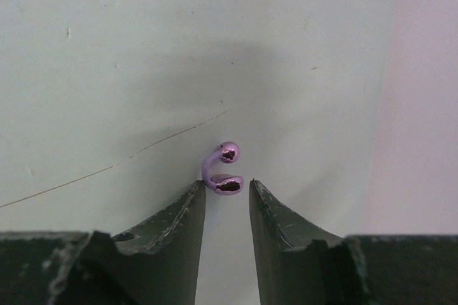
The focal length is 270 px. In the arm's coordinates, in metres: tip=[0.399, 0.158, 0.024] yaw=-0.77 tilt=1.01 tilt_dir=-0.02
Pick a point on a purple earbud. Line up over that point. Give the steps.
Purple earbud: pixel (224, 183)
Spot straight below the gripper: (220, 183)
Error right in the image ≈ 0.002 m
Error up in the image ≈ -0.001 m
Image right, in the arm's axes = (cos(yaw), sin(yaw)) = (cos(-0.77), sin(-0.77)) = (0.718, -0.696)
Image up, in the arm's axes = (-sin(yaw), cos(yaw)) = (0.696, 0.718)
Move = error right * image right + error up * image up = 0.002 * (0.718, -0.696) + (-0.001) * (0.696, 0.718) = (0.001, -0.002) m
New position = tip + move = (0.399, 0.158) + (0.001, -0.002) = (0.400, 0.156) m
Length of the move = sqrt(0.001^2 + (-0.002)^2) = 0.002 m
Lined up to begin with (within 0.02 m)? 0.002 < 0.02, so yes
